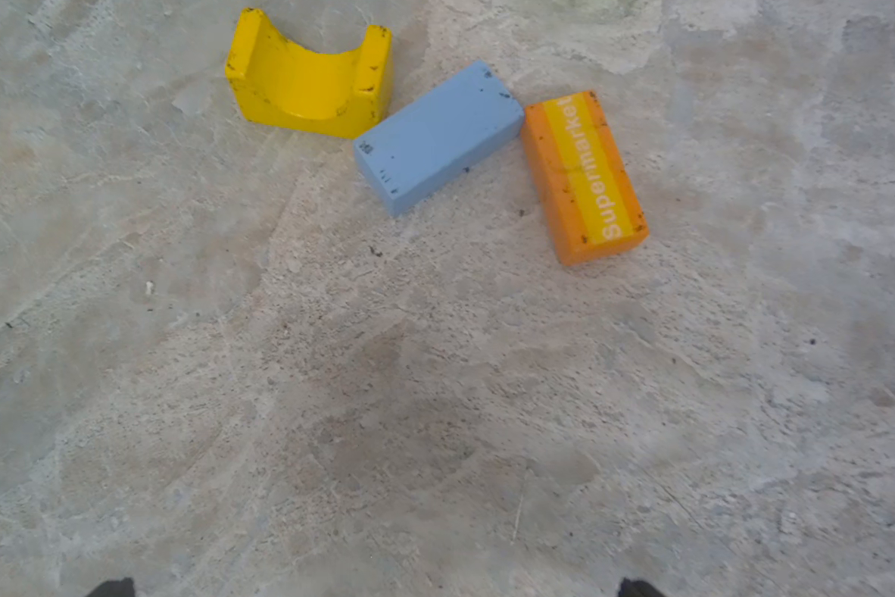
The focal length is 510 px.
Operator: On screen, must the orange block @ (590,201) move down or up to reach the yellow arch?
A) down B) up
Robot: B) up
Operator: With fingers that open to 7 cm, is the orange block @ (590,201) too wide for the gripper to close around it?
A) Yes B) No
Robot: B) No
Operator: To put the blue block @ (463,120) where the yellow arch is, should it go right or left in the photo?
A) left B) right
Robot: A) left
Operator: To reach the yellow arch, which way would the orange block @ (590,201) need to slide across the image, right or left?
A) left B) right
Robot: A) left
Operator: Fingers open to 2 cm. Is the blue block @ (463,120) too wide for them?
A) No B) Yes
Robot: B) Yes
